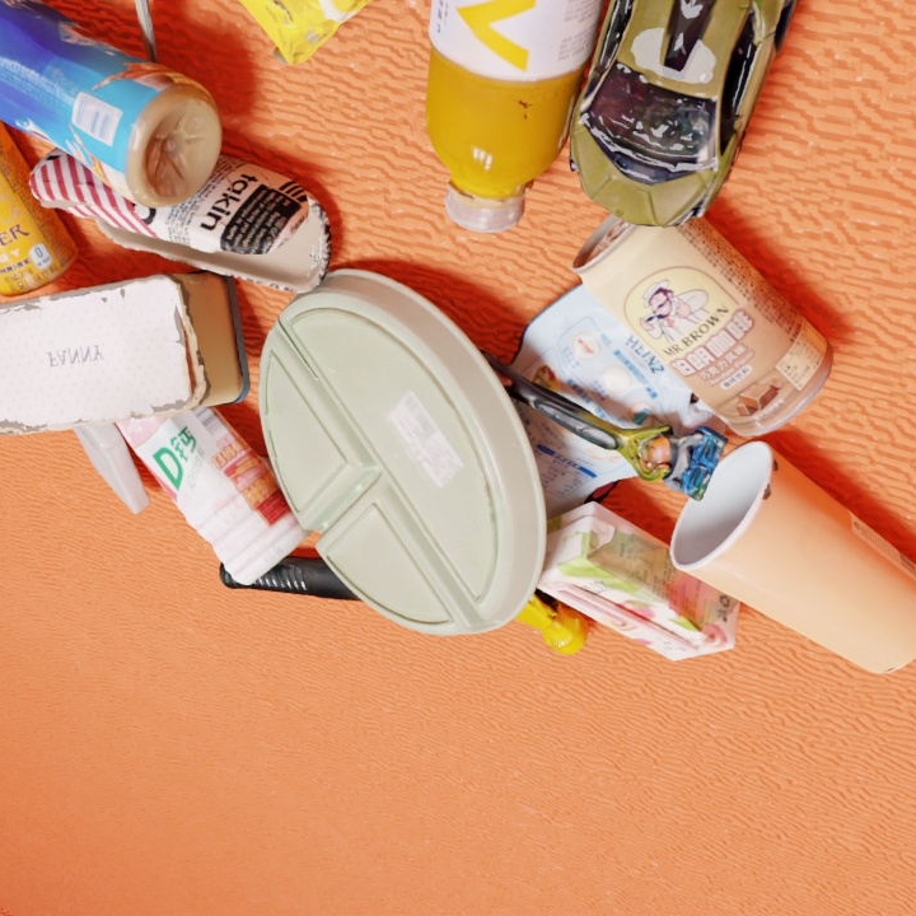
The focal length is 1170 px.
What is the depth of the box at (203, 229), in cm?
64.3
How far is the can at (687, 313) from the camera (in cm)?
53.2
